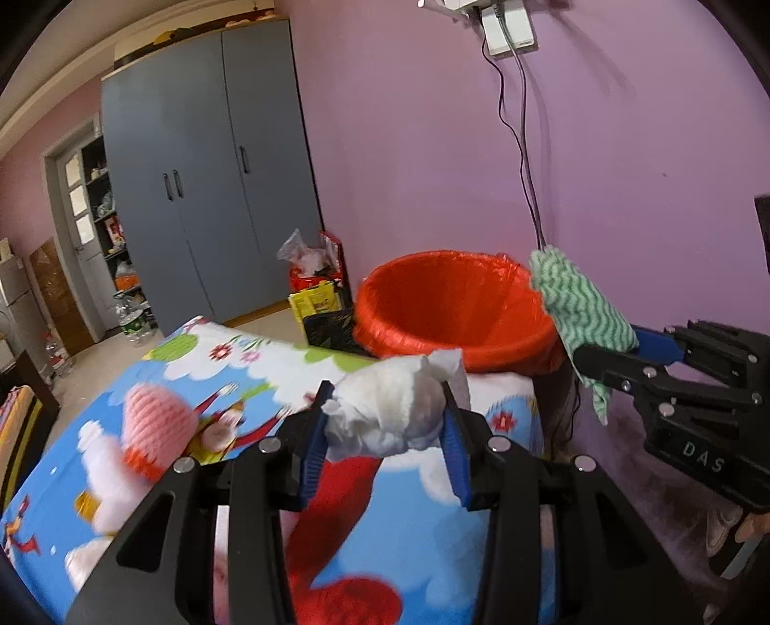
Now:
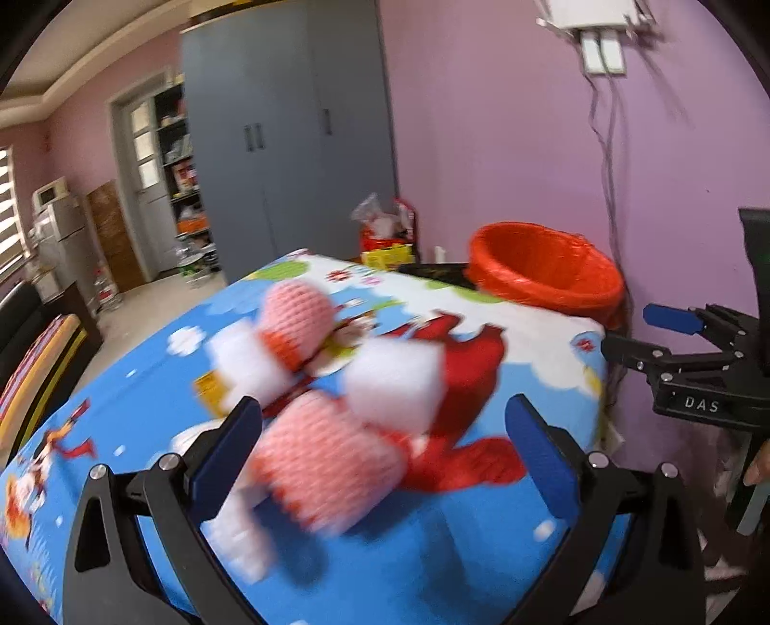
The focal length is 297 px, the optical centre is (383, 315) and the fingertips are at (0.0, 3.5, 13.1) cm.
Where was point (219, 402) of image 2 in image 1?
[94, 522]
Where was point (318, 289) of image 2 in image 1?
[174, 389]
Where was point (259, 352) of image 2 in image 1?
[118, 470]
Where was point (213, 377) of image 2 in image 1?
[86, 497]
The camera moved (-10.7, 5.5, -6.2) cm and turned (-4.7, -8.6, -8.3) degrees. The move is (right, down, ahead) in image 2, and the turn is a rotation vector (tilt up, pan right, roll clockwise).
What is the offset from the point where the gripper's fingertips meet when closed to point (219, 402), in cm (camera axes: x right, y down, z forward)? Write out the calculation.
Same point in image 1: (94, 522)
Lens distortion: too large to triangulate
Depth ~ 21.2 cm
Right of the camera ~ -13.7 cm
Down from the camera ~ 7.2 cm
From the fingertips = (right, down, depth) - fingertips = (-13.7, 7.2, 21.2) - (0.0, 3.5, 13.1) = (-13.7, 3.7, 8.1) cm
Between the fingers? no
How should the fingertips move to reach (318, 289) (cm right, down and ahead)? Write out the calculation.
Same point in image 1: (174, 389)
Lens distortion: too large to triangulate
Depth ~ 31.5 cm
Right of the camera ~ -7.1 cm
Down from the camera ~ -2.8 cm
From the fingertips = (right, down, depth) - fingertips = (-7.1, -2.8, 31.5) - (0.0, 3.5, 13.1) = (-7.1, -6.3, 18.4) cm
Between the fingers? no
